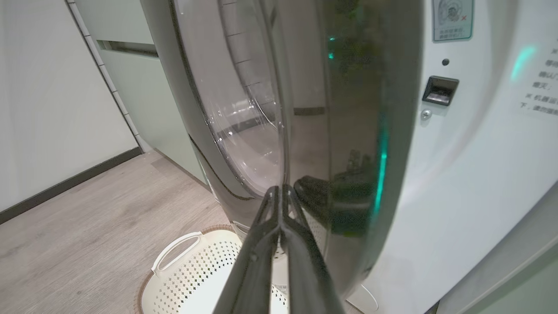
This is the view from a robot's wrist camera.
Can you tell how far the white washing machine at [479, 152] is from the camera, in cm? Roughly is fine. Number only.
17
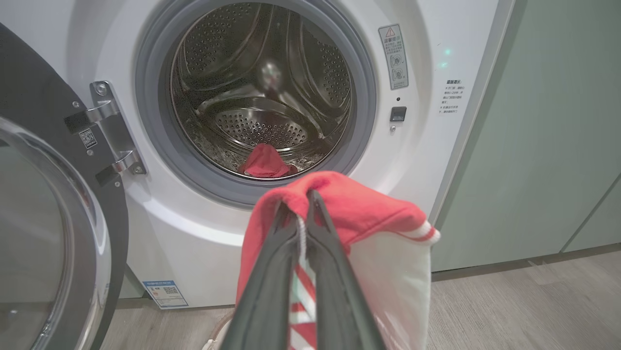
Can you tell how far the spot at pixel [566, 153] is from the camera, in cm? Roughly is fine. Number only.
43
